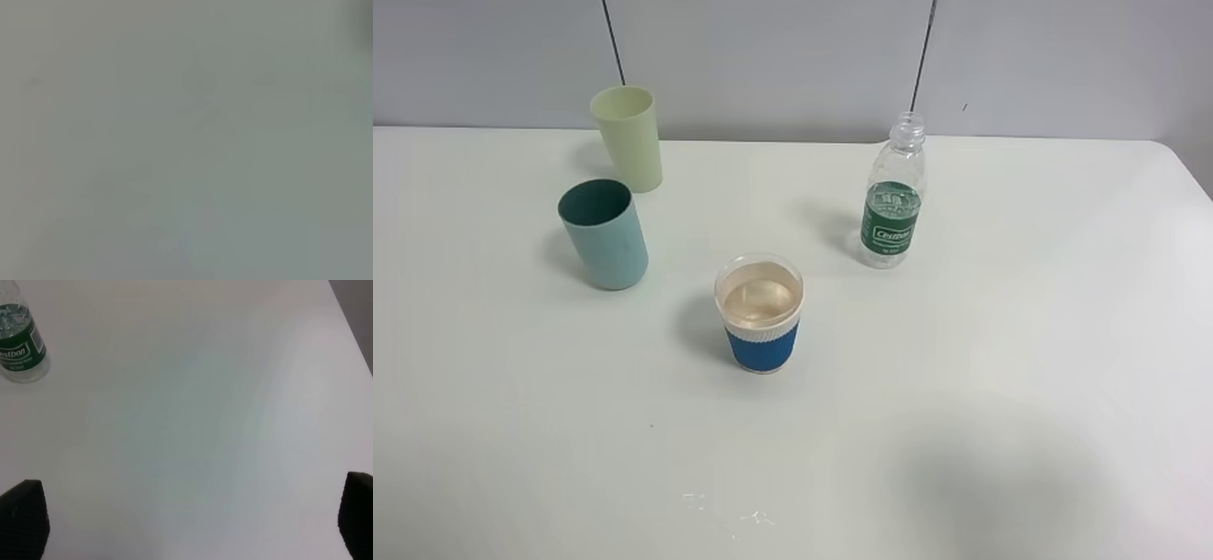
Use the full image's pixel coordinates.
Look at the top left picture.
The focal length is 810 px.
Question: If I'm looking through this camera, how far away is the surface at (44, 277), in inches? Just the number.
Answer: 15.6

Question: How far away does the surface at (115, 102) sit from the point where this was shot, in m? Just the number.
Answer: 0.461

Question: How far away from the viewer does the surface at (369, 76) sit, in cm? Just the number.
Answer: 45.5

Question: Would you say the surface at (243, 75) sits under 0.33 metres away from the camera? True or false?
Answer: False

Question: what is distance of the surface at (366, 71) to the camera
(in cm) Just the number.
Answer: 45.7

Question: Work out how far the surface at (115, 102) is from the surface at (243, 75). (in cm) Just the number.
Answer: 7.4

